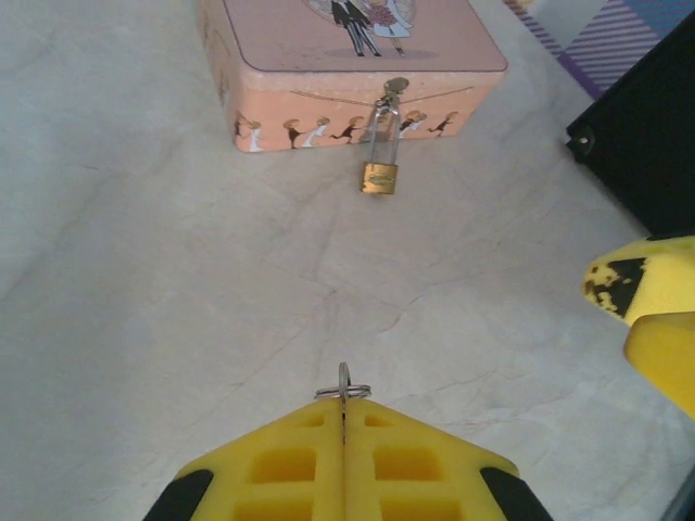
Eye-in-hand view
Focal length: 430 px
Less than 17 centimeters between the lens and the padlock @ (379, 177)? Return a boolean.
false
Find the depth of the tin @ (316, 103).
around 0.330 meters
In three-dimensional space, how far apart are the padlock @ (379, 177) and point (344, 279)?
around 0.097 meters
